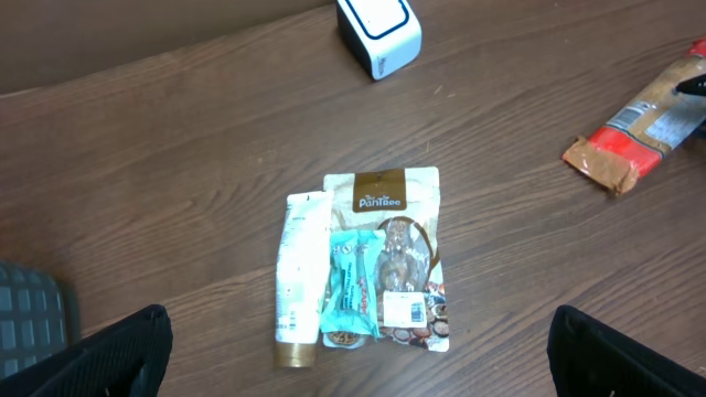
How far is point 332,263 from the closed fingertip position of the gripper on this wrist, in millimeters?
357

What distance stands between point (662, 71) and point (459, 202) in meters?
0.400

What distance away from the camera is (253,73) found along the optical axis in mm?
562

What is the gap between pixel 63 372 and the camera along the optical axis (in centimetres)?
6.2

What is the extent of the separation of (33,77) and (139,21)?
19.6 cm

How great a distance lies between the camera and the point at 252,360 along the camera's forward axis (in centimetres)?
44.6

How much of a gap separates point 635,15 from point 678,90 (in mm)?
207

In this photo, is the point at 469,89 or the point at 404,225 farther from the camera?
the point at 469,89

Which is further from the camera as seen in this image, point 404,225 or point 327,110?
point 327,110

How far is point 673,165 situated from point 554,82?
20.6 centimetres

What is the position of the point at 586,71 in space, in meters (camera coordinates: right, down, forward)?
(0.365, -0.202, 0.559)

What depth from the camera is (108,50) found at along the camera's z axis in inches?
21.74

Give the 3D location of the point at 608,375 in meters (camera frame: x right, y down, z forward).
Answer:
(0.048, 0.033, 0.067)

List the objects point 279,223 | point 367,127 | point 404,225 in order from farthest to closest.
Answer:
point 367,127, point 279,223, point 404,225

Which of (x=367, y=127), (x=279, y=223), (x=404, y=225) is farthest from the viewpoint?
(x=367, y=127)

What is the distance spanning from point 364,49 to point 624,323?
503 millimetres

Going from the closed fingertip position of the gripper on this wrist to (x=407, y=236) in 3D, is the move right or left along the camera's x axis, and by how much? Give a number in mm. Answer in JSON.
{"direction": "right", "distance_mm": 67}

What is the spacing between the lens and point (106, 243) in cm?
48.9

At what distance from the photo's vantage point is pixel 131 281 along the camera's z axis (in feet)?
1.553

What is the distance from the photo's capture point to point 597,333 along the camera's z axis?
0.236 feet

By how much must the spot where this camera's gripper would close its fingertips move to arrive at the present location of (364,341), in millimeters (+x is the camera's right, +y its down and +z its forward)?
(13, 139, 339)

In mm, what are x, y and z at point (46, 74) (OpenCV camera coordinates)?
(-480, -195, 554)

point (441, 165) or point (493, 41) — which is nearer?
point (441, 165)

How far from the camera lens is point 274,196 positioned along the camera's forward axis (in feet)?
1.656

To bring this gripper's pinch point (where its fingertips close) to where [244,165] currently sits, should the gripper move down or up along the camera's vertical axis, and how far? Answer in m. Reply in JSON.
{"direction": "up", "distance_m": 0.082}

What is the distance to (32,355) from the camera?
35.8 centimetres

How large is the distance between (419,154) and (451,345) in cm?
26.0
